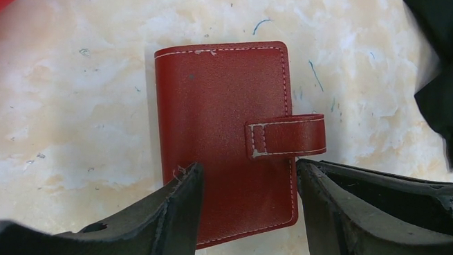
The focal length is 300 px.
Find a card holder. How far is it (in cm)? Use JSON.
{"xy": [220, 118], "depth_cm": 15.4}
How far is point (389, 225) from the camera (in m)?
0.07
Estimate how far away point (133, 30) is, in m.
0.16
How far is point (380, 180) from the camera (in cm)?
13.8
